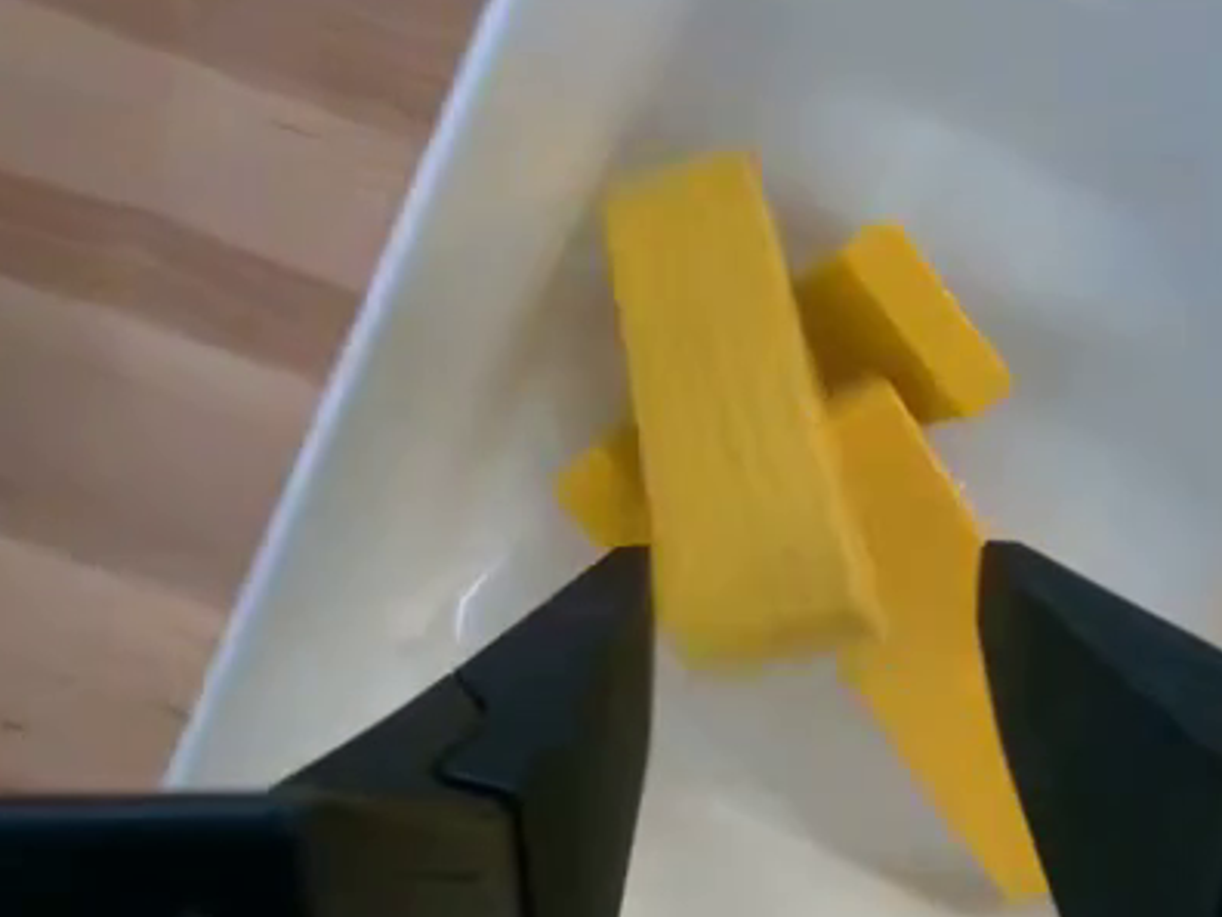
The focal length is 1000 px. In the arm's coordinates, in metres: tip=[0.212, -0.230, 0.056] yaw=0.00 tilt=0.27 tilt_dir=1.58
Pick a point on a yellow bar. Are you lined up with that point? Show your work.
Yellow bar: pixel (729, 473)
Where the gripper would land: (826, 581)
Gap right in the image ≈ -0.011 m
Gap up in the image ≈ 0.010 m
Image right, in the arm's axes = (cos(yaw), sin(yaw)) = (cos(0.00), sin(0.00)) = (1.000, 0.000)
Image up, in the arm's axes = (-sin(yaw), cos(yaw)) = (0.000, 1.000)
Move = gap right * image right + gap up * image up = -0.011 * (1.000, 0.000) + 0.010 * (0.000, 1.000) = (-0.011, 0.010) m
Goal = tip + move = (0.212, -0.230) + (-0.011, 0.010) = (0.201, -0.220) m
Length of the move = sqrt((-0.011)^2 + 0.010^2) = 0.015 m
Lined up (within 0.02 m)? 0.015 < 0.02, so yes
